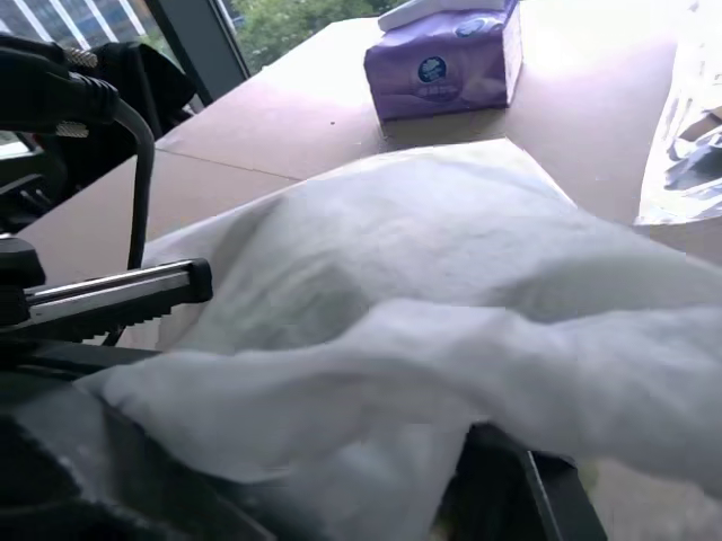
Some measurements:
Looking through the camera, pixel x=439, y=63 is about 34.2 centimeters away.
Looking through the camera, pixel x=385, y=144 is about 36.1 centimeters away.
Looking through the camera, pixel x=555, y=150 is about 27.9 centimeters away.
Looking through the camera, pixel x=467, y=337 is about 6.1 centimeters away.
Looking through the camera, pixel x=279, y=357 is about 6.0 centimeters away.
Looking through the camera, pixel x=690, y=416 is about 5.6 centimeters away.
The image puts pixel x=485, y=437 at a depth of 6.4 centimeters.
Pixel x=485, y=437 and pixel x=439, y=63 sit about 33.6 centimeters from each other.
